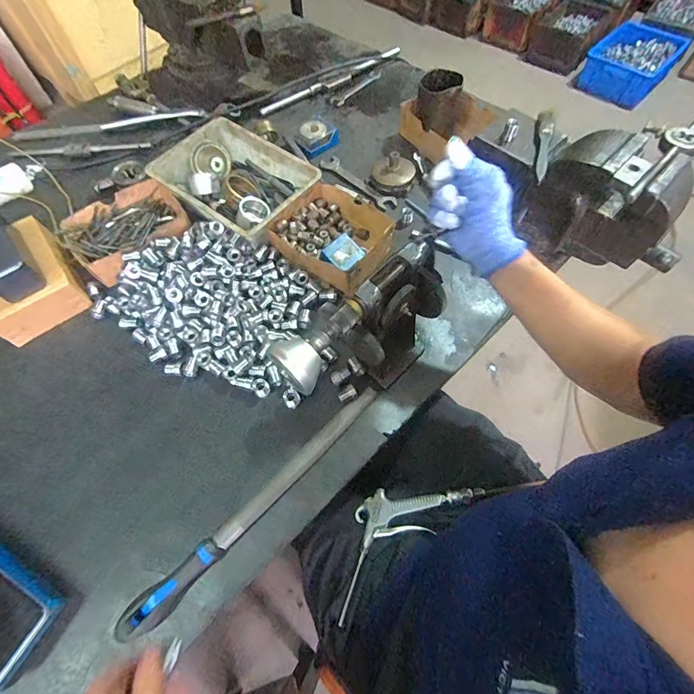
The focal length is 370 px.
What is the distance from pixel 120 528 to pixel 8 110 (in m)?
2.164

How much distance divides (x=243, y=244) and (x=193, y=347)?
0.594ft

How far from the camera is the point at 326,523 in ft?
1.813

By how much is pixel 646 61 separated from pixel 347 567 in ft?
8.391

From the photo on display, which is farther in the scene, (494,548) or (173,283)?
(173,283)

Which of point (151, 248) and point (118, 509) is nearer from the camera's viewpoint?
point (118, 509)

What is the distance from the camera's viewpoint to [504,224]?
0.379 m

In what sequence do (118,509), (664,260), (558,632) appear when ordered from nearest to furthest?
(558,632) < (118,509) < (664,260)

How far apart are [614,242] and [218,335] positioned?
0.580 metres

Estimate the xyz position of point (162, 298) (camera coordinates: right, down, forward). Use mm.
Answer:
(-268, -71, 544)

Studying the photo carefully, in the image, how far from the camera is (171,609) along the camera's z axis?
37.8 centimetres

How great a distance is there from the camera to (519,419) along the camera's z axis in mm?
1135

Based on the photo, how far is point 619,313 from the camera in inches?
50.94

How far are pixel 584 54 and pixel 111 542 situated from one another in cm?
270.9

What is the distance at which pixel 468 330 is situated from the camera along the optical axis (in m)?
0.537

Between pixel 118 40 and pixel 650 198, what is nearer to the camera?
pixel 650 198

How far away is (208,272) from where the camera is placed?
54.4 centimetres

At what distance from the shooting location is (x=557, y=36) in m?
1.937

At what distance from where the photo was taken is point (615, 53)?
5.995 feet

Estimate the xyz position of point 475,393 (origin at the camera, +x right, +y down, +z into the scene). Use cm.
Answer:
(40.9, 14.9, 118.7)

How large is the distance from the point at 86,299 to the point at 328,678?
2.159ft

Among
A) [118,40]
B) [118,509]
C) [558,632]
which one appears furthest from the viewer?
[118,40]

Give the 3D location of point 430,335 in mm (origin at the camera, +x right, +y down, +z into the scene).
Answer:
(119, -17, 531)
